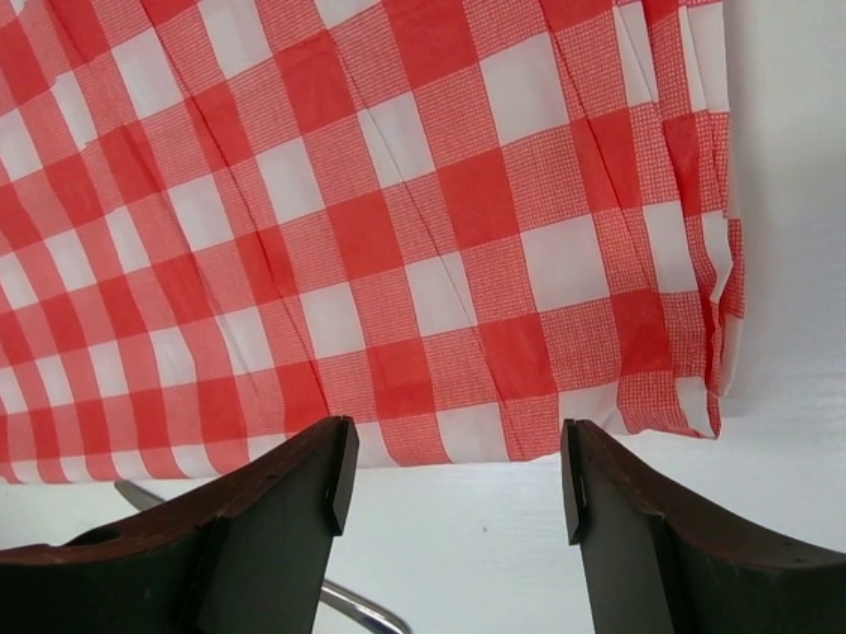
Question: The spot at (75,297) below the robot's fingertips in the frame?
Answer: No.

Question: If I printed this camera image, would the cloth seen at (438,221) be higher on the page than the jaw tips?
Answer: Yes.

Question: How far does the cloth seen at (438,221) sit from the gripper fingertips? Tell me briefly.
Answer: The distance separating the cloth seen at (438,221) from the fingertips is 119 mm.

